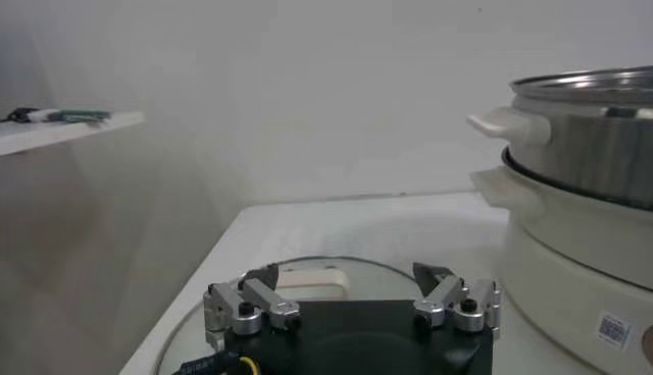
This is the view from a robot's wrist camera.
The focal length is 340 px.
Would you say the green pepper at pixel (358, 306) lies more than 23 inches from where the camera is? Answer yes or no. The camera can't see the green pepper from here.
